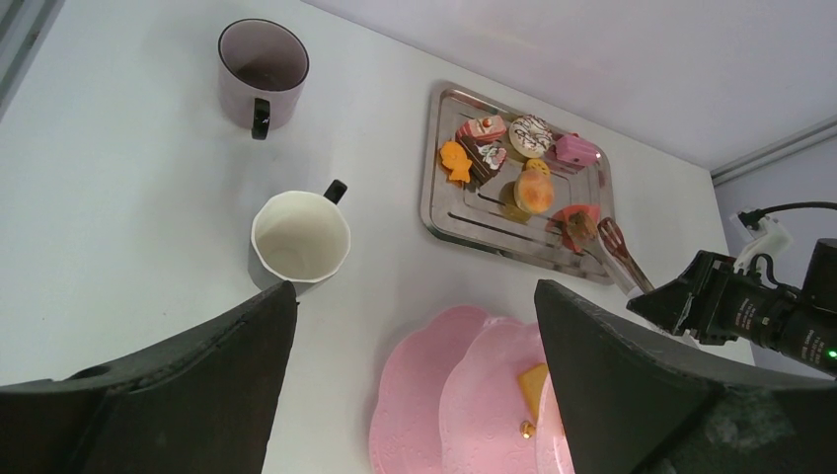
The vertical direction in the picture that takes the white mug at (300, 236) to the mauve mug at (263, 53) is up.
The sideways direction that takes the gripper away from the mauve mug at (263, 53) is right.
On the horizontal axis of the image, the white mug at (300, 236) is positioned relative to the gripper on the left.
